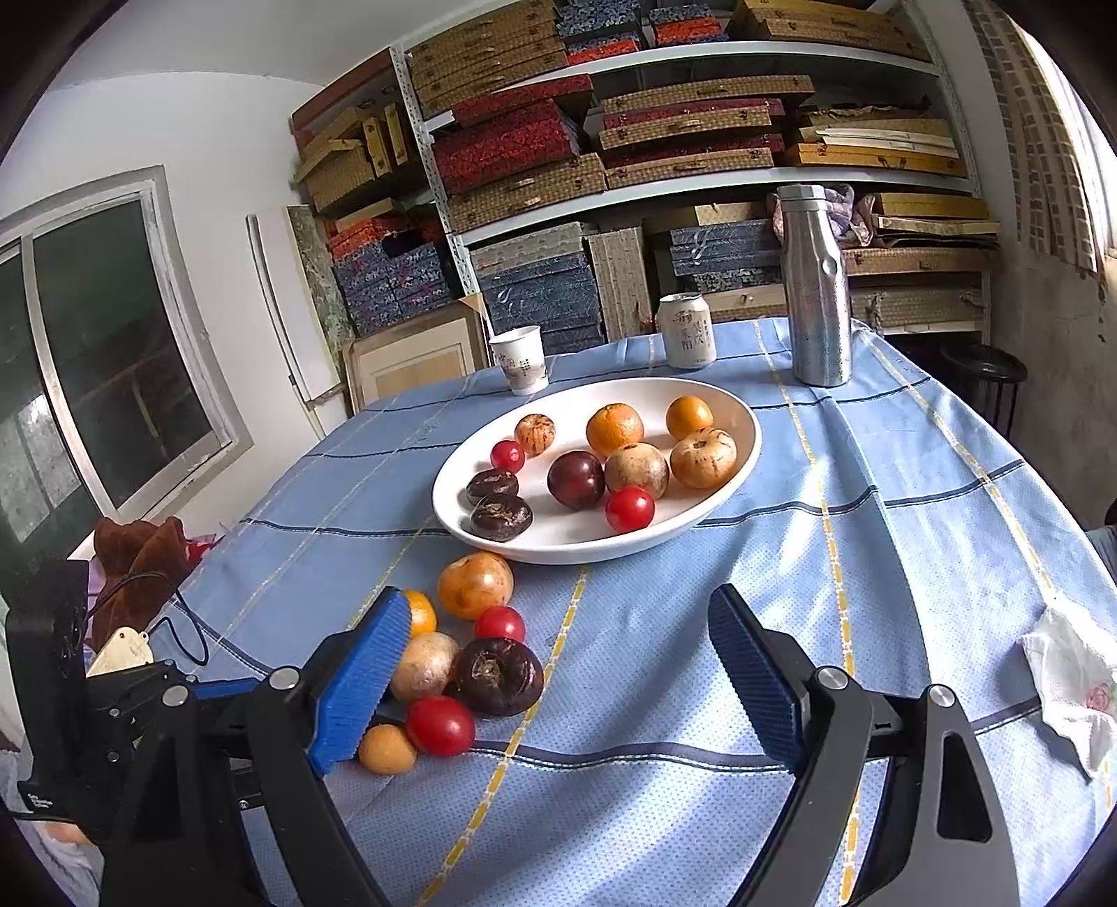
In the real world, how wide is the dark fruit located at 576,476?
=> A gripper closing on the dark fruit located at 576,476 needs an opening of about 1.5 inches.
Is the tomato located at 440,725 farther from the camera than the red fruit located at 498,621, or is it the other way around?
=> Depth comparison of the tomato located at 440,725 and the red fruit located at 498,621: the farther is the red fruit.
Camera-wise, the white plate or the dark fruit located at 576,476, which is closer?
=> Of the two, the white plate and the dark fruit located at 576,476, the one nearest the camera is the dark fruit.
